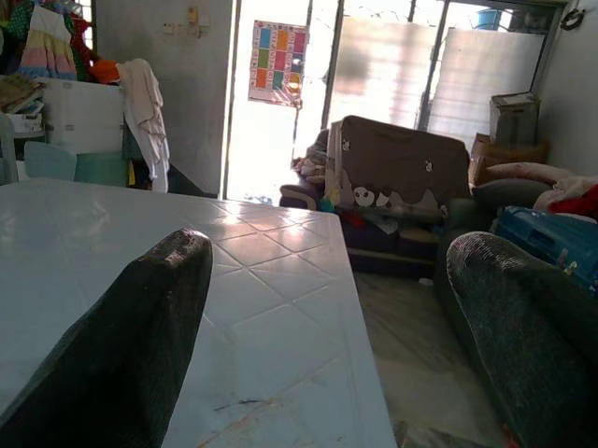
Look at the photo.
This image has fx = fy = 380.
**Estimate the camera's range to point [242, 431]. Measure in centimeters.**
~26.7 cm

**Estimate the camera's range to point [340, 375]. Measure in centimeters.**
~34.1 cm

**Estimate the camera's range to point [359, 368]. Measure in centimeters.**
~35.5 cm

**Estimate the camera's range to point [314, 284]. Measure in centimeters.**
~51.0 cm

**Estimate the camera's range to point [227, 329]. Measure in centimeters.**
~38.6 cm

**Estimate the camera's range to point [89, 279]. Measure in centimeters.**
~44.8 cm

